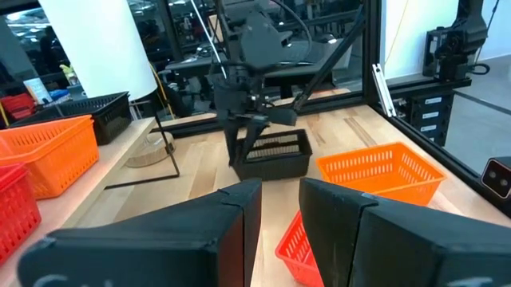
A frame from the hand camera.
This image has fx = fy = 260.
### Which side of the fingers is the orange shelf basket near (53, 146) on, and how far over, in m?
Left: 0.239 meters

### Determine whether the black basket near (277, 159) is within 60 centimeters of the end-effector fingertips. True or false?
True

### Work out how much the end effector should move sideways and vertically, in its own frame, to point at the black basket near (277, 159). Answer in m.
Right: 0.025 meters; down: 0.131 meters

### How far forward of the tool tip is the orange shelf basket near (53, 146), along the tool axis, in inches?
Approximately 6.8 inches

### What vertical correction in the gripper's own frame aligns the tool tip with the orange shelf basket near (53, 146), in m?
Down: 0.043 meters

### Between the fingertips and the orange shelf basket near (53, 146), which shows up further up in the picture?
The orange shelf basket near (53, 146)

